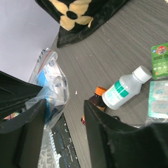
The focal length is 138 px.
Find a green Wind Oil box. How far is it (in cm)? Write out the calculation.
Position in the image: (164, 60)
Edges: (163, 43), (165, 78)
Size in pixels = sqrt((165 - 163)^2 + (78 - 43)^2) = 35 px
Real size: about 5.9 cm
Depth = focal length * real size / size in pixels = 138 * 5.9 / 35 = 23.3 cm
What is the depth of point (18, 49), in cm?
70.6
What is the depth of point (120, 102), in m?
0.277
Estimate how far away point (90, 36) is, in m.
0.429
